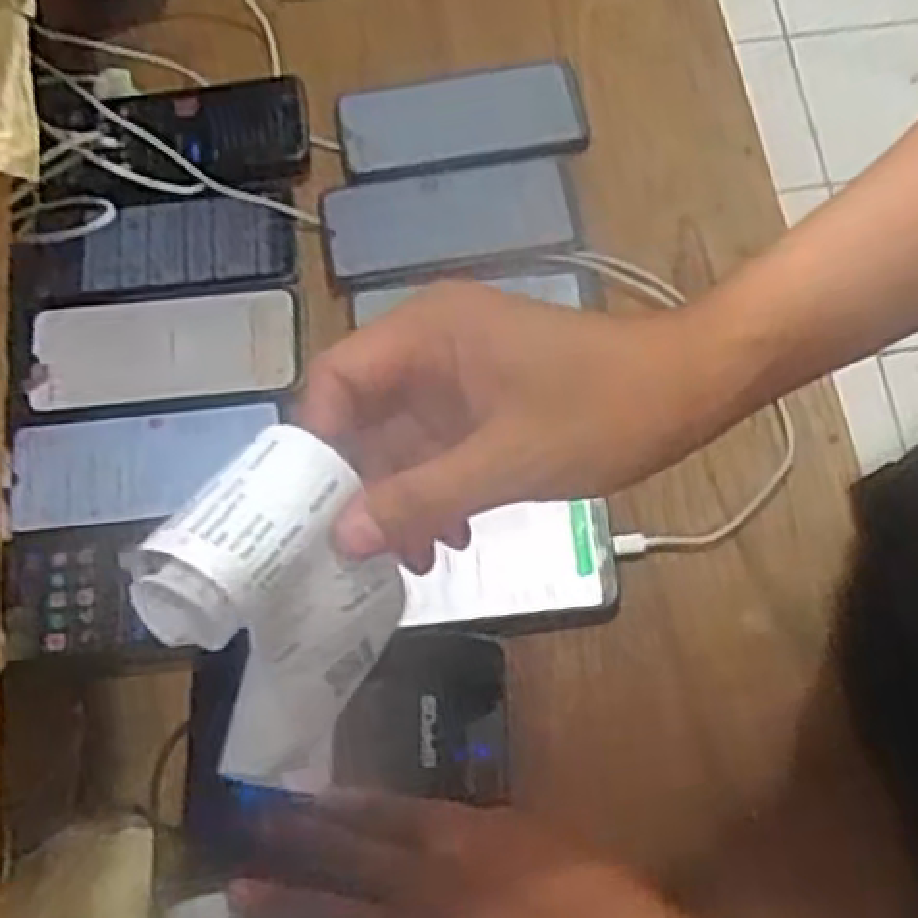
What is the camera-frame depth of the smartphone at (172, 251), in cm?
76.9
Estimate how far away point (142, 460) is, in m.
0.712
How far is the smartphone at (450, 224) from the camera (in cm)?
79.6
